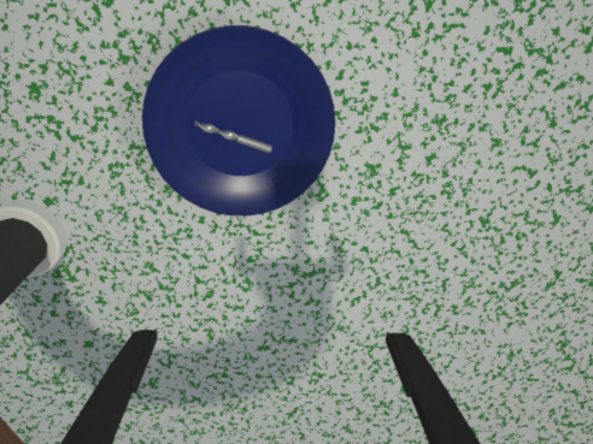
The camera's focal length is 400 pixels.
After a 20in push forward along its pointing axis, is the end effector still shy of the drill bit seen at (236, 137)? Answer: no
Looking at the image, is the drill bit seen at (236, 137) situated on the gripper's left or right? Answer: left
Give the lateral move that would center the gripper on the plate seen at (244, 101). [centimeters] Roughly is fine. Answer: left 3cm
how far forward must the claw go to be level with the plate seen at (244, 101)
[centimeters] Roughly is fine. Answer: 30cm
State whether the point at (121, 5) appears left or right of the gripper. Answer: left
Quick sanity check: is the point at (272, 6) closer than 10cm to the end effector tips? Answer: no
